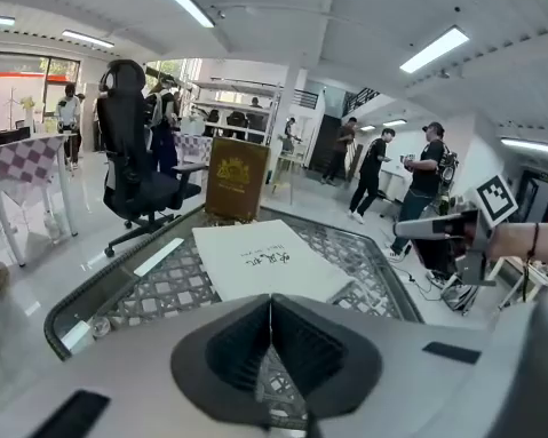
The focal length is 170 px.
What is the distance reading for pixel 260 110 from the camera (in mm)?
2961

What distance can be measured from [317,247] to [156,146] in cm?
226.7

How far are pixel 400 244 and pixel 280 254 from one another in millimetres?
2297

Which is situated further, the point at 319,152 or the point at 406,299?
the point at 319,152

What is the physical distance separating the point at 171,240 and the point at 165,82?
98.72 inches

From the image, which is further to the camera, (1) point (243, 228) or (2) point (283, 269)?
(1) point (243, 228)

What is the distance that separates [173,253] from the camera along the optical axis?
0.329m

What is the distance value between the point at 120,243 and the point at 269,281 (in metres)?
1.296

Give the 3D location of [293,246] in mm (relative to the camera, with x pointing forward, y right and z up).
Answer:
(430, 49, -69)

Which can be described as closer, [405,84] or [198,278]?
[198,278]

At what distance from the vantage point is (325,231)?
0.598m

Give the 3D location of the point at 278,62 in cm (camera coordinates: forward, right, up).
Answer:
(285.9, 12.1, 332.8)

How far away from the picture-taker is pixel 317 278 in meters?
0.337

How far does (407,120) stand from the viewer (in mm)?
3896

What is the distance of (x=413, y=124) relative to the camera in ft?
12.471

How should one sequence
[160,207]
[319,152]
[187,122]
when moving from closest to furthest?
[160,207] < [187,122] < [319,152]

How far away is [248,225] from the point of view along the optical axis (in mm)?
472

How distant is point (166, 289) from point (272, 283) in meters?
0.186

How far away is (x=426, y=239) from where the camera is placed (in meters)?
0.208

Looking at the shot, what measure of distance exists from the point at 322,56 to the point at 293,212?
3228 mm

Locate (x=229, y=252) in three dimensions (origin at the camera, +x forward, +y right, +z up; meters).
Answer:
(0.355, -0.094, -0.071)

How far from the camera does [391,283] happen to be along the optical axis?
0.401 meters

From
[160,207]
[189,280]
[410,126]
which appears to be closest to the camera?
[189,280]
